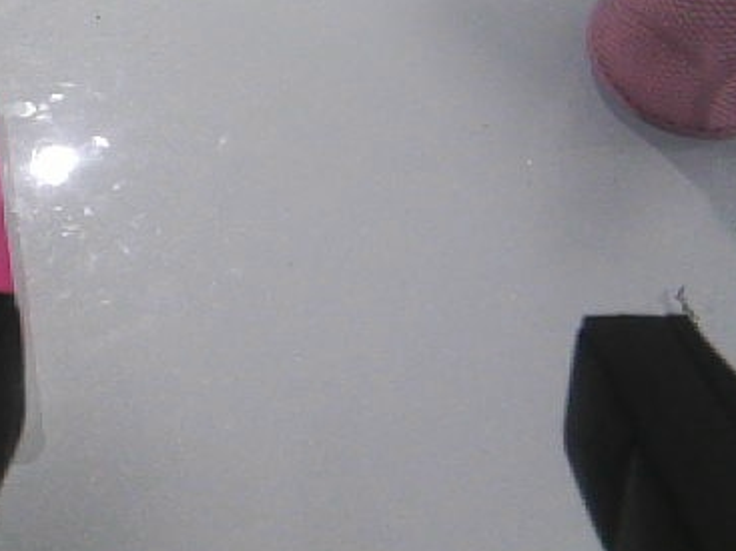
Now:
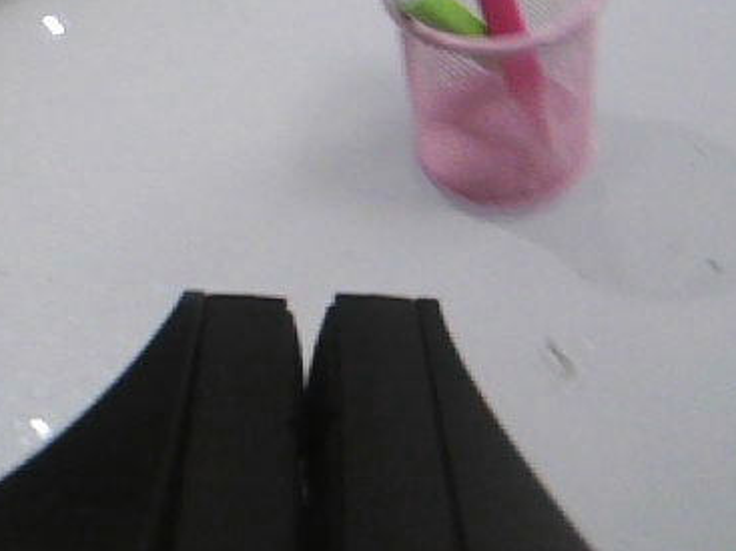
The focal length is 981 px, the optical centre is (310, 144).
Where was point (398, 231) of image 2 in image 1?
[544, 114]
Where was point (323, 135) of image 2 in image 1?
out of view
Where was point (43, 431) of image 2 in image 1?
[115, 208]
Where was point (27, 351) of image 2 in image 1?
[113, 115]
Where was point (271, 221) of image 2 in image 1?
[408, 56]
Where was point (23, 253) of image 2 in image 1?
[128, 2]
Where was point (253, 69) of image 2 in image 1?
out of view
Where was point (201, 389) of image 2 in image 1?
on the gripper
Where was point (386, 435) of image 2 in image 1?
on the gripper
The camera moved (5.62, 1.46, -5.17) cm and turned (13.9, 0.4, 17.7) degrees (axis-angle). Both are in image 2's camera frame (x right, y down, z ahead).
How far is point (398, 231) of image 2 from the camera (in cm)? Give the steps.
Same point in image 1: (544, 114)
Lens distortion: small
Without the rotation = (544, 114) rotated by (-13.9, -0.4, -17.7) degrees = (556, 281)
Disparity in x = 556 - 398 = 158 px
Pixels from centre = 556 - 310 = 246 px
Depth = (focal length × move right - pixels from centre × move ahead) / disparity = (981 × 5.62 - 246 × (-5.17)) / 158 = (5513.22 - (-1271.82)) / 158 = 6785.04 / 158 = 42.9 cm
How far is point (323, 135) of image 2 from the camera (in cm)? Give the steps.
Same point in image 1: out of view, so can't triangulate
Depth by eye ≈ 47.1 cm
